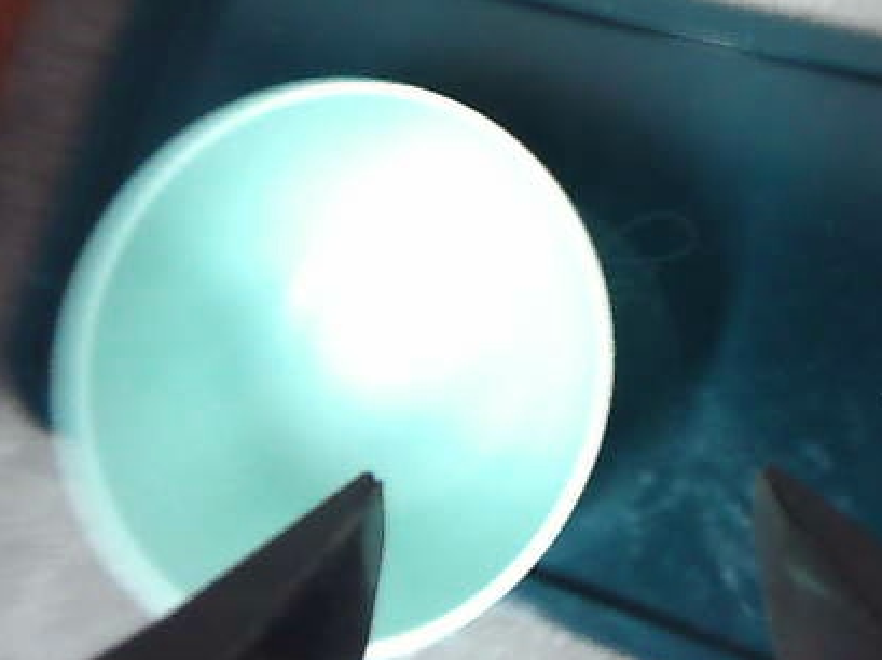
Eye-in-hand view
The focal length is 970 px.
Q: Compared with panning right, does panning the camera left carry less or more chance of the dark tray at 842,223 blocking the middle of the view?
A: less
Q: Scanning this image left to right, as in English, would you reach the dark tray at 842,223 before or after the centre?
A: after
